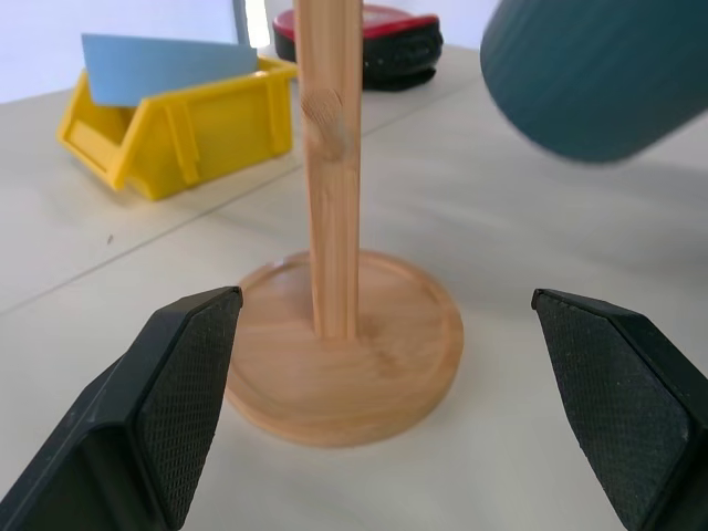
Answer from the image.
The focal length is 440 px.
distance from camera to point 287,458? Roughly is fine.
About 0.17 meters
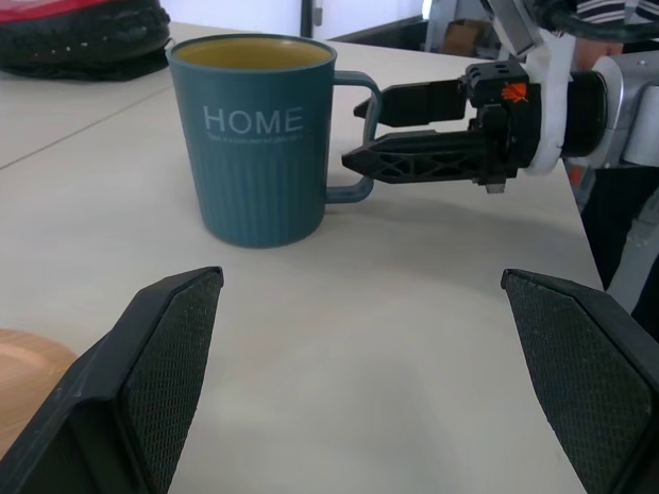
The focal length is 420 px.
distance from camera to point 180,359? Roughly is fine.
About 0.08 meters
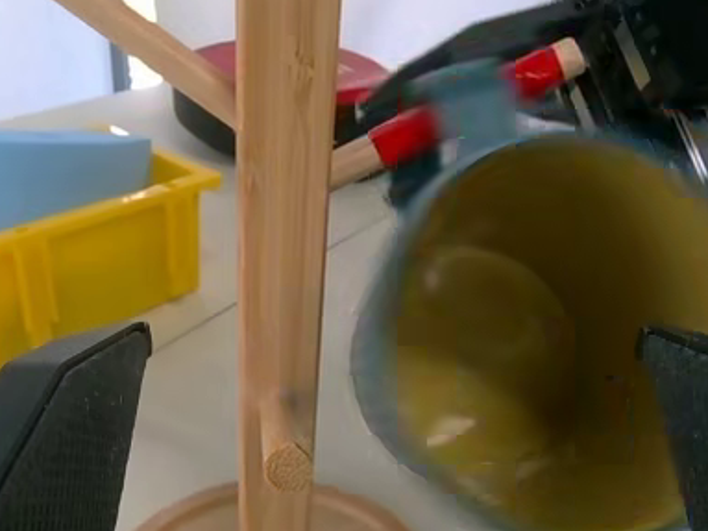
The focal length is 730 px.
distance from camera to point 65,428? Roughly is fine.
About 0.07 meters
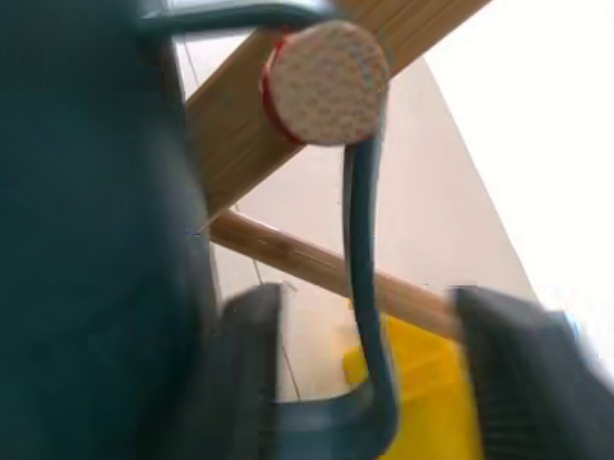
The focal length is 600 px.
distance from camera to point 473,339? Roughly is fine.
About 0.09 meters
